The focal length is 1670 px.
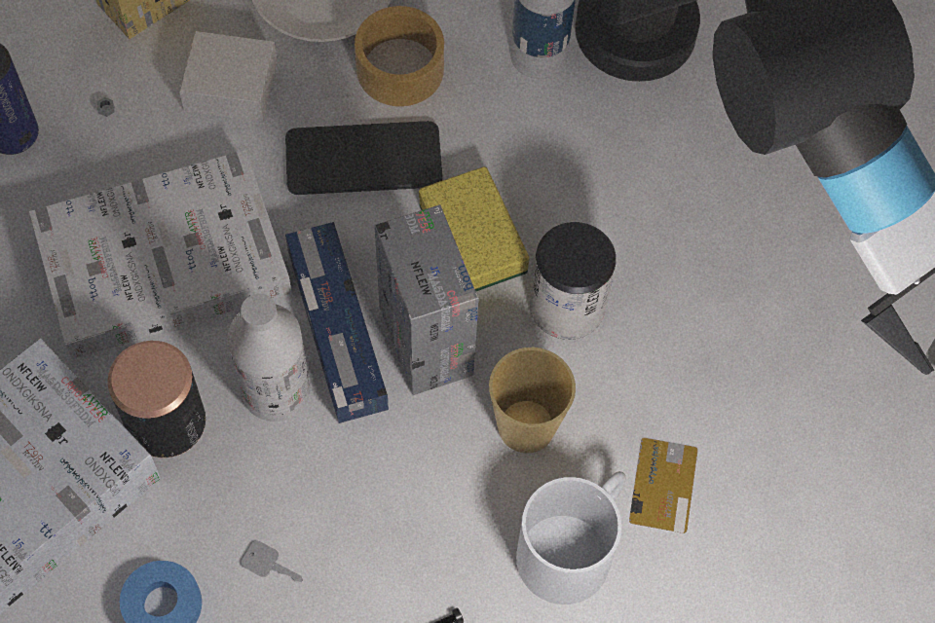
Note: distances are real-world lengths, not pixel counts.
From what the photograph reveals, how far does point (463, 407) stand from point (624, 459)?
16.0cm

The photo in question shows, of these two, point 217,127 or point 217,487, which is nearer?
point 217,487

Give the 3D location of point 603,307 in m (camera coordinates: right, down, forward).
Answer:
(0.129, -0.004, 1.577)

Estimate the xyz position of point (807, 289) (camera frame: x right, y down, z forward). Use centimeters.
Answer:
(33.5, -2.2, 164.0)

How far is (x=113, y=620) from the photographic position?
1.485 metres

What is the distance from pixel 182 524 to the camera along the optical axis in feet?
5.001

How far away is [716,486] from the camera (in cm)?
155.1

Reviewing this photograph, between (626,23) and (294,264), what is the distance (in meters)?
0.421

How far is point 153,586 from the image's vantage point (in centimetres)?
148.9

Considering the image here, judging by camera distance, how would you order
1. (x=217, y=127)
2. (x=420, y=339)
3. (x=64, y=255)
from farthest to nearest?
(x=217, y=127) → (x=64, y=255) → (x=420, y=339)

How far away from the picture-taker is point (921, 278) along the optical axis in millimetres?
1225

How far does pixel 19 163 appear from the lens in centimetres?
168.1

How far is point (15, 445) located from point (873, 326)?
75.6 cm

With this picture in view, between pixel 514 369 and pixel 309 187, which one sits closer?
pixel 514 369

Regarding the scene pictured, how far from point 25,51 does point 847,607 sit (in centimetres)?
99.6

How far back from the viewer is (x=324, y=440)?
1562 mm

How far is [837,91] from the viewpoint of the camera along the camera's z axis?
1138 millimetres
